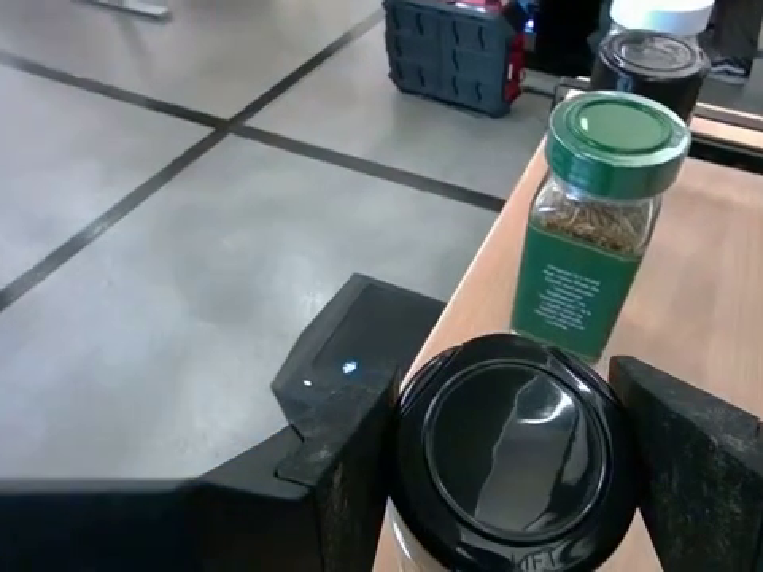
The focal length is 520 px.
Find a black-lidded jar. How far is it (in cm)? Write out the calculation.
Position in the image: (650, 64)
Edge pixels: (600, 50), (701, 85)
Size in the image = sqrt((701 - 600)**2 + (85 - 50)**2) = 107 px
Real size ~ 4.0 cm
Distance = focal length * real size / size in the image = 520 * 4.0 / 107 = 19.4 cm
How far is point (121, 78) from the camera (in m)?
2.054
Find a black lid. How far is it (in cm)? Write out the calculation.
Position in the image: (512, 486)
Edge pixels: (395, 454), (632, 450)
Size in the image = sqrt((632 - 395)**2 + (454 - 450)**2) = 237 px
Real size ~ 4.1 cm
Distance = focal length * real size / size in the image = 520 * 4.1 / 237 = 9.0 cm
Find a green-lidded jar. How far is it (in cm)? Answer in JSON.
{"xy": [619, 137], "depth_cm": 16.0}
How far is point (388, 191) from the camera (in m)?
1.642
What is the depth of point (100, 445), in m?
1.073
